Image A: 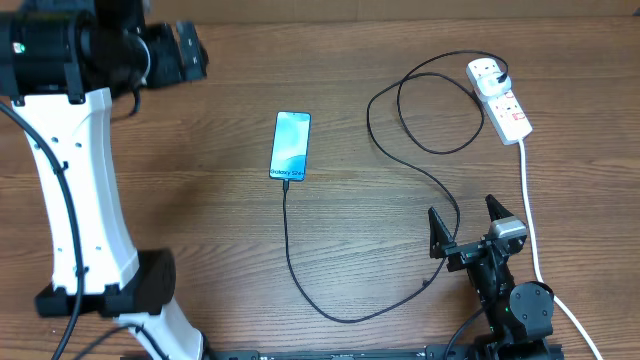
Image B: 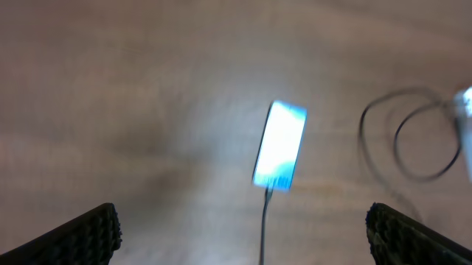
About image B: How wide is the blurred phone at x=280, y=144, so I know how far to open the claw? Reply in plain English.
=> A gripper closing on the blurred phone at x=280, y=144 needs an opening of about 75 millimetres.
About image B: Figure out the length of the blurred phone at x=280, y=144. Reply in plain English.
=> A ruler laid along the blurred phone at x=280, y=144 would read about 165 millimetres.
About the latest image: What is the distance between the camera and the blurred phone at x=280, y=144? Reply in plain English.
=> The depth of the blurred phone at x=280, y=144 is 461 millimetres.
